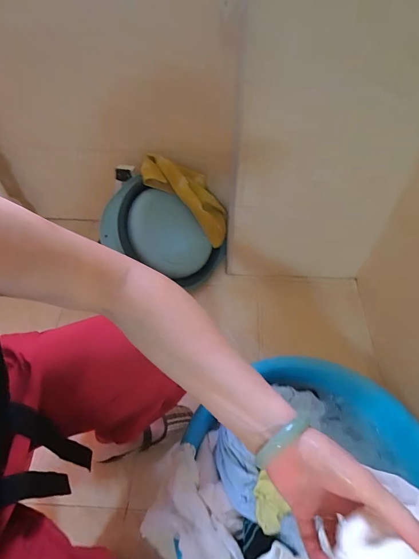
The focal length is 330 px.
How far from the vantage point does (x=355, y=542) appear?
0.243 metres

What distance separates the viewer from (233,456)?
60.9cm

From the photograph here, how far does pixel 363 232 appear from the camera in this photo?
826 millimetres

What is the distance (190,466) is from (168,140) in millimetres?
770

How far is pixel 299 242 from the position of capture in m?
0.915

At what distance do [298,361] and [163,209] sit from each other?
22.52 inches

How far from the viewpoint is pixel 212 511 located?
559mm

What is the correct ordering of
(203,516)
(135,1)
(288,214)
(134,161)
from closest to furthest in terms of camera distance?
(203,516), (135,1), (288,214), (134,161)

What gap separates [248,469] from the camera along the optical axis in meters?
0.600

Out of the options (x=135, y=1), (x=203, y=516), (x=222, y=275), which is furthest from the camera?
(x=222, y=275)

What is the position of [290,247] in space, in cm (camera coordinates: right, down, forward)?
(22.9, -9.1, 93.9)

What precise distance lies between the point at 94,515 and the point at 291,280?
0.779m

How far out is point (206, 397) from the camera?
317 mm

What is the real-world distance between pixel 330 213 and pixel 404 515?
2.203 ft

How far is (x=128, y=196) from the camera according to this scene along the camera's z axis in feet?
3.258

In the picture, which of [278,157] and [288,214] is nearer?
[278,157]

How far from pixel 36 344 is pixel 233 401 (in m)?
0.347

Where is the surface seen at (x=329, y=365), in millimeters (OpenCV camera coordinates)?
(260, 185, 719)

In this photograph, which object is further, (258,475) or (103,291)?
(258,475)

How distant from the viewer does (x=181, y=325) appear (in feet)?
1.074

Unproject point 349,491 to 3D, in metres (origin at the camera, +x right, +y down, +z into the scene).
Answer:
(0.112, 0.169, 0.265)

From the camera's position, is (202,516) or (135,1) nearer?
(202,516)

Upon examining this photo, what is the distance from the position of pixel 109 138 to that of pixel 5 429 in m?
0.770
